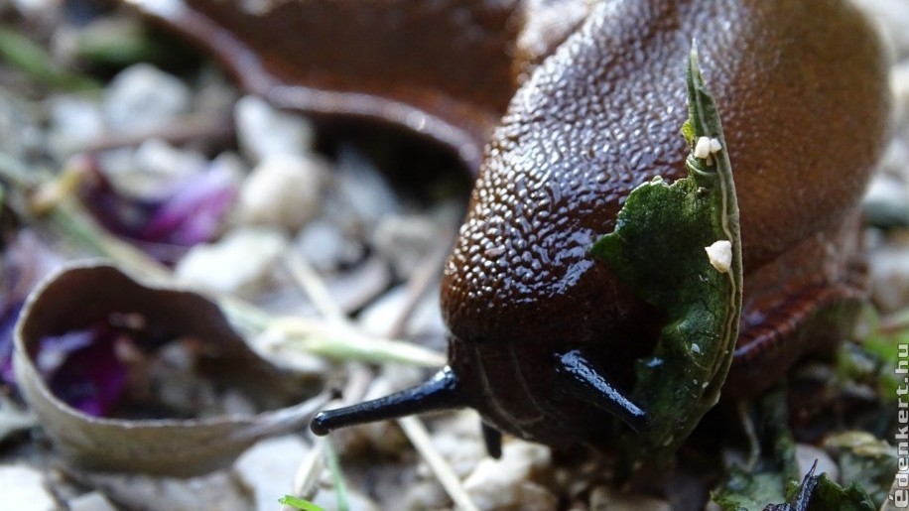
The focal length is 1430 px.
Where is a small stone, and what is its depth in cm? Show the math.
Pixel: (234, 261)
Endpoints: (177, 277), (287, 246)
Size in the image = √((287 − 177)² + (277 − 246)²) = 114 px
Real size ≈ 1.0 cm
Depth = focal length × real size / size in the image = 1430 × 1.0 / 114 = 12.5 cm
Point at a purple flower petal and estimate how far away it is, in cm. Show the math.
Pixel: (166, 211)
Endpoints: (96, 217), (231, 203)
Size in the image = √((231 − 96)² + (217 − 203)²) = 136 px
Real size ≈ 1.3 cm
Depth = focal length × real size / size in the image = 1430 × 1.3 / 136 = 13.7 cm
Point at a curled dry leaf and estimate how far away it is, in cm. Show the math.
Pixel: (148, 319)
Endpoints: (17, 328), (300, 427)
Size in the image = √((300 − 17)² + (427 − 328)²) = 300 px
Real size ≈ 2.3 cm
Depth = focal length × real size / size in the image = 1430 × 2.3 / 300 = 11.0 cm
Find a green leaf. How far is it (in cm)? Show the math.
Pixel: (681, 281)
Endpoints: (672, 450), (696, 52)
Size in the image = √((696 − 672)² + (450 − 52)²) = 399 px
Real size ≈ 2.5 cm
Depth = focal length × real size / size in the image = 1430 × 2.5 / 399 = 9.0 cm
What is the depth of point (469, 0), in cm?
13.1
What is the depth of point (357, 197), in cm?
13.9
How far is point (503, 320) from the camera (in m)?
0.092
